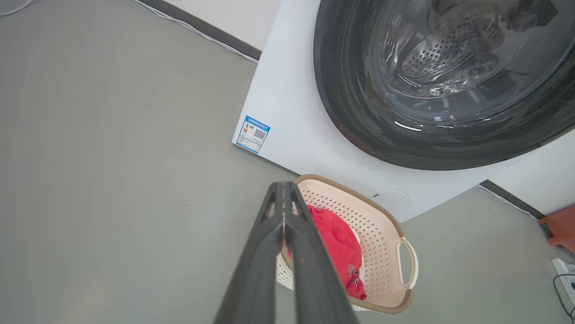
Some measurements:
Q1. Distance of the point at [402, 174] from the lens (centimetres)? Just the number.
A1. 59.7

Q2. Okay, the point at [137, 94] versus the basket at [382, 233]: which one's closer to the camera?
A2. basket at [382, 233]

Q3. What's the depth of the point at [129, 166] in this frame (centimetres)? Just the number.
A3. 54.0

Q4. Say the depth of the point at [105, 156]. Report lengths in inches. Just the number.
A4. 20.9

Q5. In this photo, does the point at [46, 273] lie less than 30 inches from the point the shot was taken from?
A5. yep

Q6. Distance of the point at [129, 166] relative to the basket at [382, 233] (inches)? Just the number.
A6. 26.0

